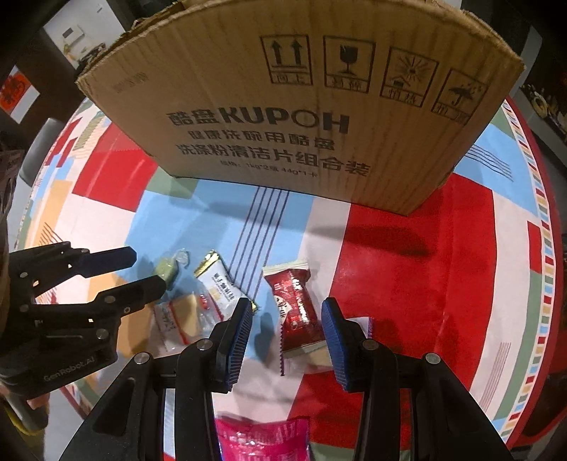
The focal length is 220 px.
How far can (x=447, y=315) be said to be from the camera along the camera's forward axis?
0.14m

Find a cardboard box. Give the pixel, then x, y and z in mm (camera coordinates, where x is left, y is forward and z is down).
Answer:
[301,106], at (-7, 82, -60)

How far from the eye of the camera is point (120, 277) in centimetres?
18.4

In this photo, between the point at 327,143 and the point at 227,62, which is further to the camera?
the point at 327,143

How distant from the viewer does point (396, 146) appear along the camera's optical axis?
3.45 inches

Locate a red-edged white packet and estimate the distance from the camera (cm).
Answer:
(174, 319), 15.7 cm

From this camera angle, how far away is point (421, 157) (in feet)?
0.29

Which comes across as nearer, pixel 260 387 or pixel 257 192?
pixel 260 387

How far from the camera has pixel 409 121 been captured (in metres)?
0.07

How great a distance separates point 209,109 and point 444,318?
0.707ft

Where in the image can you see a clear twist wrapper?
[167,270]

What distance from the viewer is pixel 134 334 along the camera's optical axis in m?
0.17

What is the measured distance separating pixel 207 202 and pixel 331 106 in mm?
145

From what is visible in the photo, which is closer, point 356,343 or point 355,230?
point 356,343

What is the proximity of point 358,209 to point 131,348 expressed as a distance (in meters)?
0.25

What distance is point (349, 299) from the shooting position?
151 millimetres

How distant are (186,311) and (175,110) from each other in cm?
14.4

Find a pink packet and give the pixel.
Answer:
[262, 440]

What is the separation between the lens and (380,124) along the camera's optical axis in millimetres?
78

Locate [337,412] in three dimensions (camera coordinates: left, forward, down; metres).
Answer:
(-0.039, 0.129, 0.130)

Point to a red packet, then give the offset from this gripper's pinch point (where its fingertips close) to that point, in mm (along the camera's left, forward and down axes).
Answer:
(296,309), offset (-5, 6, 5)

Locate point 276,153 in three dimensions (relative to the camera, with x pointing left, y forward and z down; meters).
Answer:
(0.006, 0.125, -0.055)
